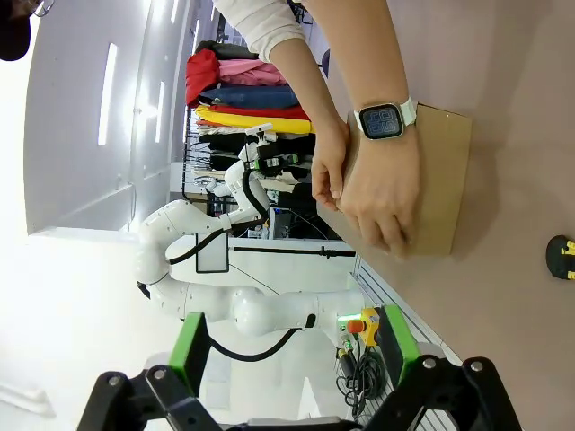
What is the distance between the camera and the surface at (x=70, y=215)? (in m) Leave out the unit.
2.46
What depth does the camera see the surface at (x=254, y=116) at? (in m) Leave out the unit.
1.89
farther from camera: the surface at (x=570, y=208) or the surface at (x=81, y=197)?
surface at (x=81, y=197)
Answer this for the image: the surface at (x=52, y=175) closer to the camera than the surface at (x=128, y=43)? Return a boolean.
true
What's the length of the vector from the surface at (x=254, y=116) to the surface at (x=70, y=215)? (in m) Leave out the unit.
1.92
